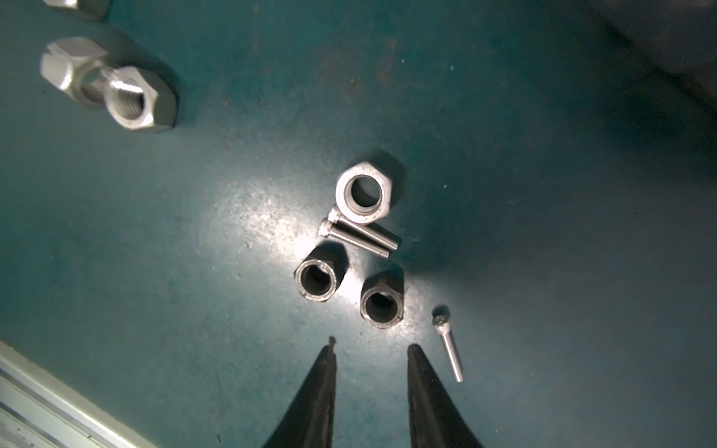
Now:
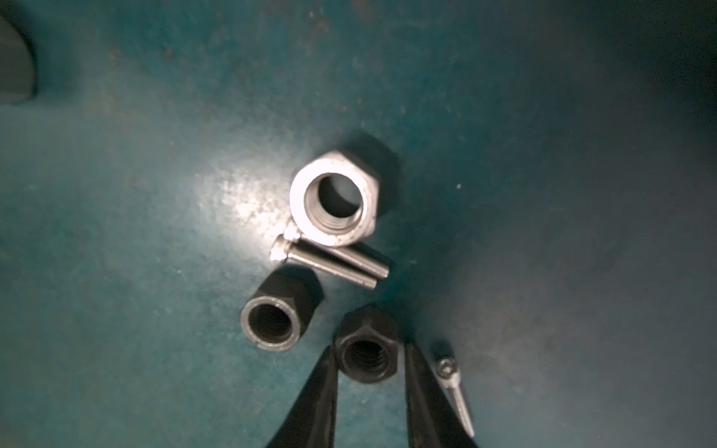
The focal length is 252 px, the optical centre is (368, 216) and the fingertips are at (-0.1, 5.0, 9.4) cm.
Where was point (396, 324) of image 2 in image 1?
[403, 286]
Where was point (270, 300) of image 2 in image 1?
[317, 262]
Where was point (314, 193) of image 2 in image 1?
[349, 189]
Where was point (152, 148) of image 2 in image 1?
[243, 161]
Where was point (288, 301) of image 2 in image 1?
[329, 263]
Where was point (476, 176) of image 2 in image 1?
[456, 180]
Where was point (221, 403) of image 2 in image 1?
[268, 354]
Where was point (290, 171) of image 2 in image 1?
[333, 176]
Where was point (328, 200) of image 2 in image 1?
[357, 196]
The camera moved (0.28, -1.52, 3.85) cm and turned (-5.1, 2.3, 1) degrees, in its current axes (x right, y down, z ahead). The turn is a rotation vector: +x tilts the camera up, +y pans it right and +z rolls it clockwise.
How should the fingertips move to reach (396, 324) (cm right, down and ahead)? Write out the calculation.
Match in image 1: (403, 286)
Lens distortion: small
With the camera's turn undone = (403, 286) rotated by (5.1, -2.3, -1) degrees = (393, 262)
Shift in y = 262 - 324 = -62 px
Pixels from centre = 262 - 216 = 46 px
Depth = (focal length * move down - pixels from centre * move ahead) / shift = (252 * (-1.52) - 46 * 3.85) / (-62) = (-383.04 - 177.1) / (-62) = -560.14 / (-62) = 9.0 cm
Right of the camera: about 1.0 cm
Down from the camera: about 3.6 cm
Offset = (right, down, depth) - fingertips = (1.0, 3.6, 9.0) - (-0.1, 5.0, 9.4) = (1.1, -1.4, -0.4) cm
Between the fingers? maybe
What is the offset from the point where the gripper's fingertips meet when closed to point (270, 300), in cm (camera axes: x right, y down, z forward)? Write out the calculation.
Match in image 1: (317, 262)
Lens distortion: small
With the camera's turn undone = (317, 262) rotated by (5.1, -2.3, -1) degrees = (308, 240)
Shift in y = 240 - 300 = -60 px
Pixels from centre = 240 - 216 = 24 px
Depth = (focal length * move down - pixels from centre * move ahead) / shift = (252 * (-1.52) - 24 * 3.85) / (-60) = (-383.04 - 92.4) / (-60) = -475.44 / (-60) = 7.9 cm
Right of the camera = (x - centre x) * depth / focal length = (270 - 368) * 7.9 / 252 = -3.1 cm
Down from the camera = (y - centre y) * depth / focal length = (300 - 216) * 7.9 / 252 = 2.6 cm
Offset = (right, down, depth) - fingertips = (-3.1, 2.6, 7.9) - (-0.1, 5.0, 9.4) = (-3.0, -2.4, -1.5) cm
Between the fingers? no
